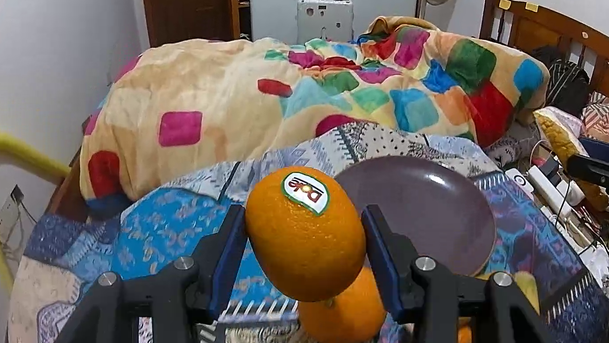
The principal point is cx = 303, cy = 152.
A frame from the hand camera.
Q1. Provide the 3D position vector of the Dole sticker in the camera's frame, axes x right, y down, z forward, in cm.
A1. 0.0, 1.8, 9.9

